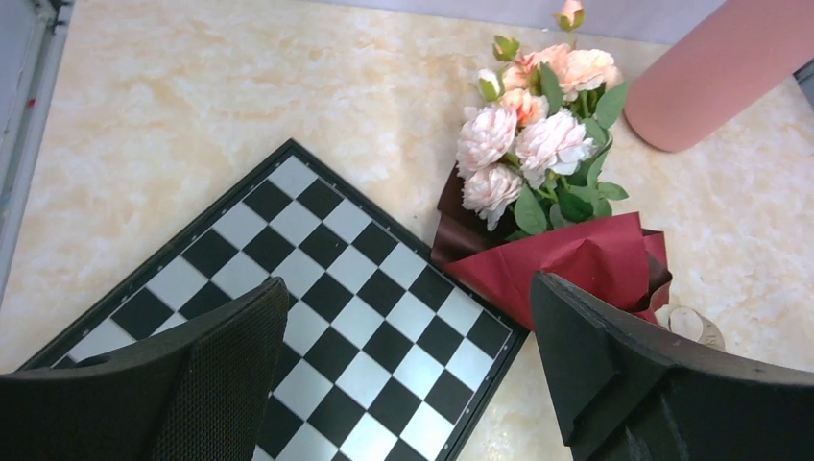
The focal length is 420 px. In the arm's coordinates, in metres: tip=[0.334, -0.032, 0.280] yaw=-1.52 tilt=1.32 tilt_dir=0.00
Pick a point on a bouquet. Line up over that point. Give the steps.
Bouquet: pixel (530, 221)
Spot straight below the gripper: (353, 369)
Offset right in the picture ≈ 0.160 m
Offset up in the picture ≈ 0.139 m
Picture right, in the arm's axes = (cos(yaw), sin(yaw)) = (cos(-1.52), sin(-1.52)) = (0.051, -0.999)
Picture up, in the arm's axes = (-sin(yaw), cos(yaw)) = (0.999, 0.051)
Move = offset right × picture right + offset up × picture up = 0.160 × (0.051, -0.999) + 0.139 × (0.999, 0.051) = (0.147, -0.153) m
New position = tip + move = (0.334, -0.032) + (0.147, -0.153) = (0.481, -0.185) m
Length of the move = √(0.147² + (-0.153)²) = 0.212 m
Lined up already (within 0.02 m)? 0.212 ≥ 0.02, so no
